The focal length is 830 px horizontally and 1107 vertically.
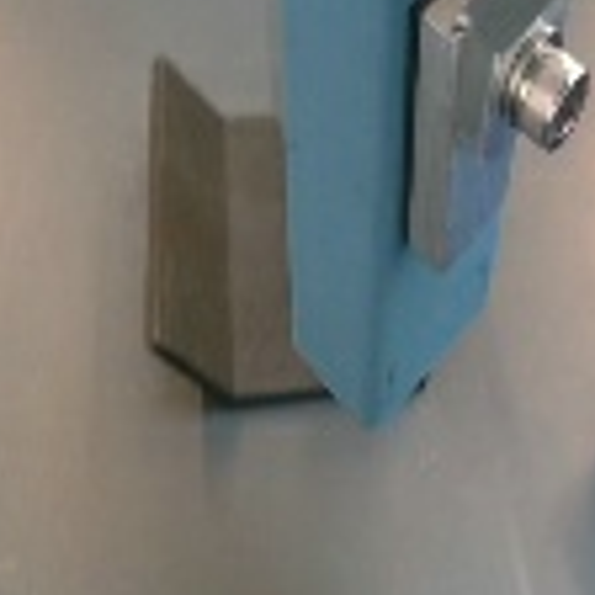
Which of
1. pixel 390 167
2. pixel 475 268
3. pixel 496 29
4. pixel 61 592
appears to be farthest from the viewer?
pixel 61 592

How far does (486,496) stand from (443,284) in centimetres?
15.7

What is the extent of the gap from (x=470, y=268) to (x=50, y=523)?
194 millimetres

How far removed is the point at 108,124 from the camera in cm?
40.7

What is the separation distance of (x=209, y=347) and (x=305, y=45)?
0.642ft

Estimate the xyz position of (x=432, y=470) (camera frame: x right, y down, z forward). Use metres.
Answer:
(0.052, 0.050, 0.316)

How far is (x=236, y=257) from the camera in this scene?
1.176ft

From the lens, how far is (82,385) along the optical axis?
0.336m

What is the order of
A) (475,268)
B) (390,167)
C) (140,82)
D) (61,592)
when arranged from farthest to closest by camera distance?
(140,82) > (61,592) > (475,268) > (390,167)

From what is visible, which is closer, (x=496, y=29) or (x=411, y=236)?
(x=496, y=29)

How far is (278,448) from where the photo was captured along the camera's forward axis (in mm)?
321

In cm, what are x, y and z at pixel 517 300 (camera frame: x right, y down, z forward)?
(9.6, 0.1, 35.5)

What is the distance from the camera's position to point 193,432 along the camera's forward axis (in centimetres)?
32.5

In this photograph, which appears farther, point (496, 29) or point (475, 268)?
point (475, 268)

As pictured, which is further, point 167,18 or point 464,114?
point 167,18

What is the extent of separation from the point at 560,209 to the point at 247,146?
148mm

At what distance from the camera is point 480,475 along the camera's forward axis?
0.314m

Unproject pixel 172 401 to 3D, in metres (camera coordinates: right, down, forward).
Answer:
(-0.049, 0.031, 0.332)

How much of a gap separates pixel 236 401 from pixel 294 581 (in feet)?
0.195

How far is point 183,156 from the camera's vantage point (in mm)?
355

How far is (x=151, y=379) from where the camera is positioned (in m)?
0.337

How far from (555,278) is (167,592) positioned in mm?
192

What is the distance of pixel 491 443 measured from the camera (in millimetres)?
321
